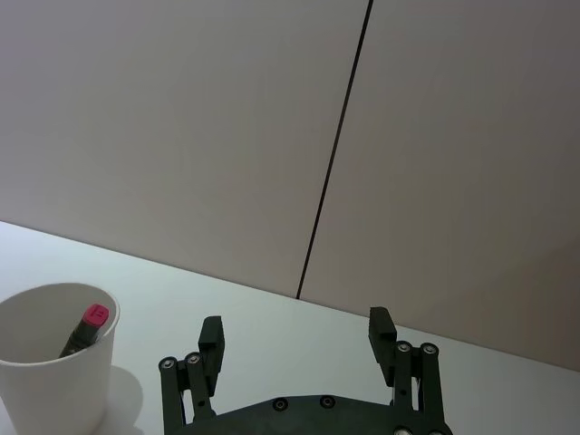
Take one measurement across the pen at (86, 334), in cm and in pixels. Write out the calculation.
Actual span ~ 1.6 cm
Edges: (75, 327), (96, 340)
Apparent span = sqrt((96 - 75)**2 + (340 - 327)**2) = 25 px
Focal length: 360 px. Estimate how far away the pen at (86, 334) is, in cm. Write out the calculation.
Distance = focal length * actual span / apparent span = 360 * 1.6 / 25 = 23.0 cm
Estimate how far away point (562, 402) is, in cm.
45.2
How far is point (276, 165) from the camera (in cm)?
45.1
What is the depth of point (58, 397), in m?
0.252
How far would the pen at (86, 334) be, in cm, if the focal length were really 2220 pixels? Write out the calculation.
Distance = focal length * actual span / apparent span = 2220 * 1.6 / 25 = 142.1 cm
